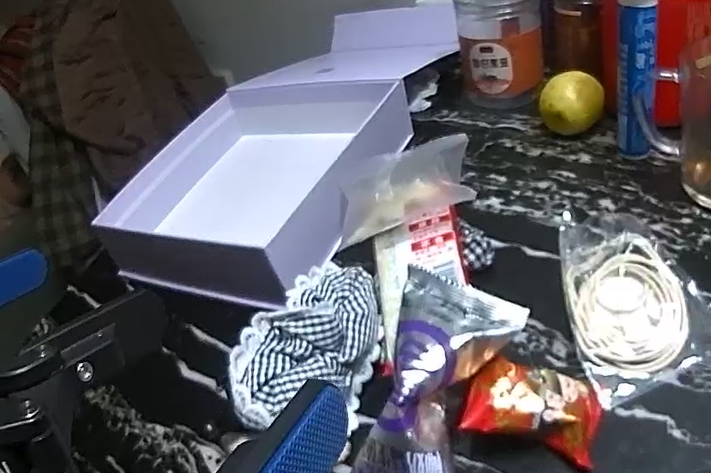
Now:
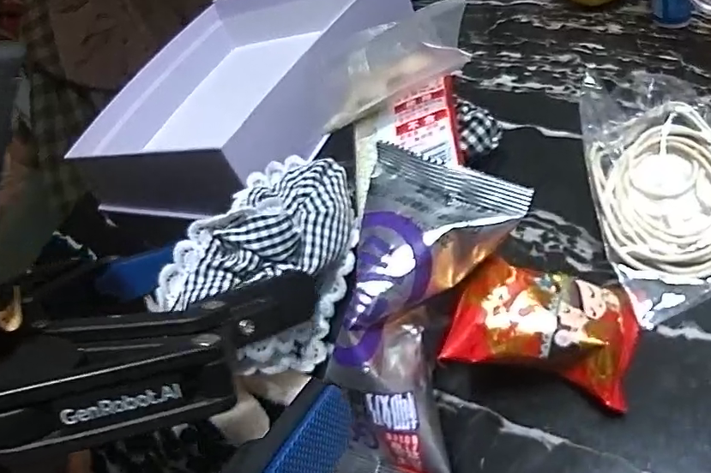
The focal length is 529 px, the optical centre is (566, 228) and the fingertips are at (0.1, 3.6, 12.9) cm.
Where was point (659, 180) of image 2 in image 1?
[618, 298]
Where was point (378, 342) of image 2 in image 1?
[416, 415]
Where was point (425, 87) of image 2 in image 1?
[434, 212]
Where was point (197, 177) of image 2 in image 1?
[237, 268]
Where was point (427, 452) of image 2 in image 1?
out of view
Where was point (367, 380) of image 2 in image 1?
[408, 441]
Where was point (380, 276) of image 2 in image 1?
[418, 368]
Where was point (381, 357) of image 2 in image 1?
[418, 426]
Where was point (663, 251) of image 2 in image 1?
[620, 353]
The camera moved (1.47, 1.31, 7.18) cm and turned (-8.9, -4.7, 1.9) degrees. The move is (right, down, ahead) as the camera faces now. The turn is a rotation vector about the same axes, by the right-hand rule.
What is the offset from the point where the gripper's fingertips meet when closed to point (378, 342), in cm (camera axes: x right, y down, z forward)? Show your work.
Match in image 1: (416, 415)
Lens distortion: large, but it has little effect on this depth
Corrected for the turn = (416, 415) rotated by (8.9, 4.7, -1.9) degrees = (472, 328)
Disparity in x = 472 - 378 = 94 px
Pixels from centre = 472 - 566 = -94 px
Depth = (focal length × move right - pixels from centre × move ahead) / disparity = (529 × 1.47 - (-94) × 7.18) / 94 = (777.63 - (-674.92)) / 94 = 1452.55 / 94 = 15.5 cm
Right of the camera ≈ -5.8 cm
Down from the camera ≈ 3.5 cm
From the fingertips = (right, down, depth) - fingertips = (-5.8, 3.5, 15.5) - (0.1, 3.6, 12.9) = (-5.9, -0.1, 2.6) cm
Between the fingers? no
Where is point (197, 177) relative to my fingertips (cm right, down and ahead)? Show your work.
Match in image 1: (237, 268)
Lens distortion: too large to triangulate
Depth by eye ≈ 24.5 cm
Right of the camera ≈ -20.8 cm
Down from the camera ≈ -2.9 cm
From the fingertips = (right, down, depth) - fingertips = (-20.8, -2.9, 24.5) - (0.1, 3.6, 12.9) = (-20.9, -6.5, 11.6) cm
Between the fingers? no
